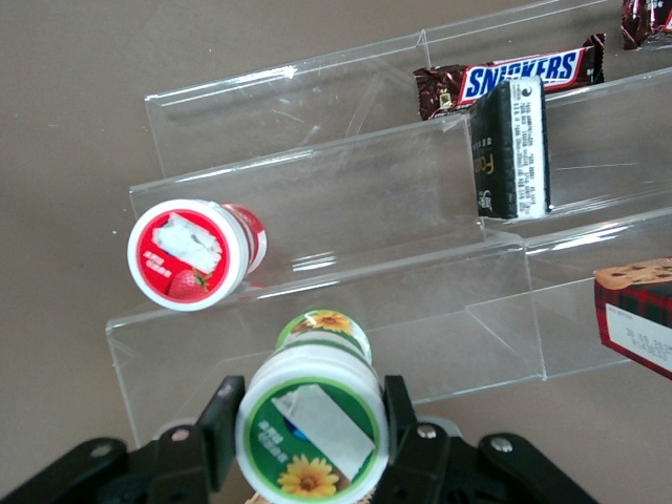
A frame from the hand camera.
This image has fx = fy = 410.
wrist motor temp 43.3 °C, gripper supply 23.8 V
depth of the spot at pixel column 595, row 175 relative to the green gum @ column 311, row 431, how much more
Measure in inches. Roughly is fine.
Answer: about 8in
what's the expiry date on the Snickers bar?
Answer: Can't tell from the photo.
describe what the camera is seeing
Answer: A black gripper is at a white tub with a green flower-print lid, in front of clear plastic tiers holding a red-lidded tub, a Snickers bar and some small boxes.
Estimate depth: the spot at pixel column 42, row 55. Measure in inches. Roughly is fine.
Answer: about 14in
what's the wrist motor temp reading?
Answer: 43.3 °C
